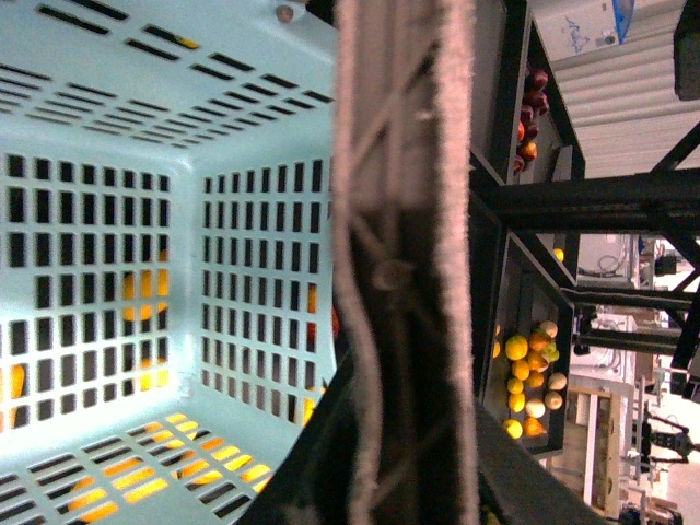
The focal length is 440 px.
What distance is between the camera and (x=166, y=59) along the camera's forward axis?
186 mm

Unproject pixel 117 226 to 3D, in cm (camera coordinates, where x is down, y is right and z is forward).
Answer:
(-3.0, -16.7, 31.2)

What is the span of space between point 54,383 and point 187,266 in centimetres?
12.2

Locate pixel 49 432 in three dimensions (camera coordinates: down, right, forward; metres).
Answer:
(0.110, -0.201, 0.290)

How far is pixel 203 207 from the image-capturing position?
1.153 ft

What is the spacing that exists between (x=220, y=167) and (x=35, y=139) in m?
0.12

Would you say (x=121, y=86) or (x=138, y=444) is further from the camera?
(x=138, y=444)

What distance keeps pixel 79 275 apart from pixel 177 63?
0.585 feet

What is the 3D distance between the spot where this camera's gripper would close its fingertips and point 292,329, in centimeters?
20.9

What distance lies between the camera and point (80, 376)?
30.1 centimetres

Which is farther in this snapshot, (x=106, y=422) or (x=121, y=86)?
(x=106, y=422)

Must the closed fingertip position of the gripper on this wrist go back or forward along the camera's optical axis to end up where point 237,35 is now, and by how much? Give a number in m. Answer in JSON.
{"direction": "forward", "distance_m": 0.064}

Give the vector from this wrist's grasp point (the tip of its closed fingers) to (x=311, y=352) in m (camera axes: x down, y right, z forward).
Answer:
(0.036, -0.035, 0.195)

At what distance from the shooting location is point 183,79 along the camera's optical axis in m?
0.21

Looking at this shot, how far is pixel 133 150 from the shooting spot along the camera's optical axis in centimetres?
31.1

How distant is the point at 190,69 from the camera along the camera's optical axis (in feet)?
0.65

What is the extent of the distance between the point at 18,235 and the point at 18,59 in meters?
0.13

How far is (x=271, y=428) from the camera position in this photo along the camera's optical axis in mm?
311

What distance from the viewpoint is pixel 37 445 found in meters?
0.28

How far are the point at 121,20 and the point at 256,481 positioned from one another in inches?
10.56

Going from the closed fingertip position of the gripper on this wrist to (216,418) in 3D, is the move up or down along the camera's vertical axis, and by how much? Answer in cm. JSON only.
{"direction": "down", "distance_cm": 9.6}

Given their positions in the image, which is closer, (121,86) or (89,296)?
(121,86)

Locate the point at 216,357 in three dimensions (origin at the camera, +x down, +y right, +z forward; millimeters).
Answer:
(74, -112, 364)

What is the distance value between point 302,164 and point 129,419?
23.3 cm

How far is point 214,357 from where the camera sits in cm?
35.0
